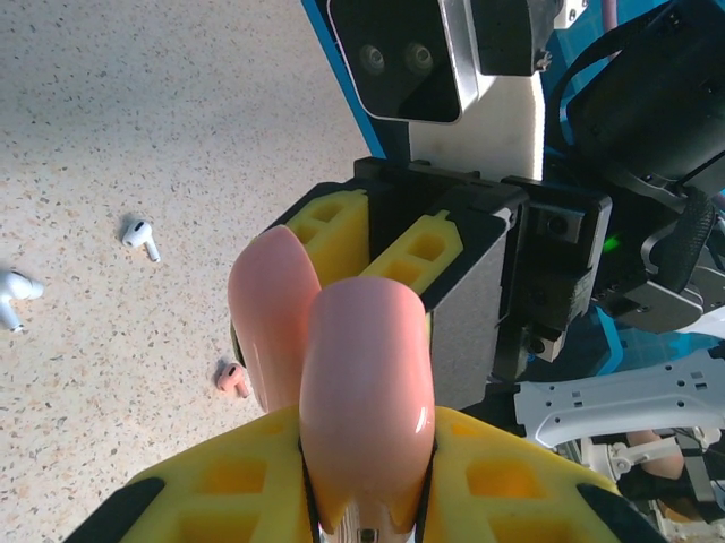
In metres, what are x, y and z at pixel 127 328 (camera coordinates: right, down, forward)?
(-0.158, 0.039, 0.295)

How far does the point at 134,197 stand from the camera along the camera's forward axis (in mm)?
326

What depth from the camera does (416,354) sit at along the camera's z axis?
0.07 m

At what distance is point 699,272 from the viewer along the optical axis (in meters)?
0.21

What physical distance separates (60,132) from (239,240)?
158 mm

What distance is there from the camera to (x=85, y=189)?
29.6 centimetres

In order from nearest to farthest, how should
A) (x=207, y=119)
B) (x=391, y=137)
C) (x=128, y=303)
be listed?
1. (x=128, y=303)
2. (x=207, y=119)
3. (x=391, y=137)

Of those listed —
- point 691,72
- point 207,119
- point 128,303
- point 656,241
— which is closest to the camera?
point 691,72

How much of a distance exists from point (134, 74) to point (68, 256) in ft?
0.56

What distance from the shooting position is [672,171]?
17.0 cm

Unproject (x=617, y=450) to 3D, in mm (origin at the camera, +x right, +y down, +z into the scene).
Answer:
(727, 512, 1241)

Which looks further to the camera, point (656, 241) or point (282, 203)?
point (282, 203)

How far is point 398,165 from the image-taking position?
162 mm

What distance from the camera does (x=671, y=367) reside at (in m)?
0.41

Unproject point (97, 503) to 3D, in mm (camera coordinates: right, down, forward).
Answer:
(-153, 135, 253)

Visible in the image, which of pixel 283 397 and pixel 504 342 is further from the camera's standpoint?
pixel 504 342

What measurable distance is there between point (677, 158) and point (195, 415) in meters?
0.32

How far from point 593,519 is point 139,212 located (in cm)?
34.3

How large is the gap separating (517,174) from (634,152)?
5.6cm

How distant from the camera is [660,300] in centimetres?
20.9

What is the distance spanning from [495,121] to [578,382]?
394mm

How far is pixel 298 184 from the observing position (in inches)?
19.99
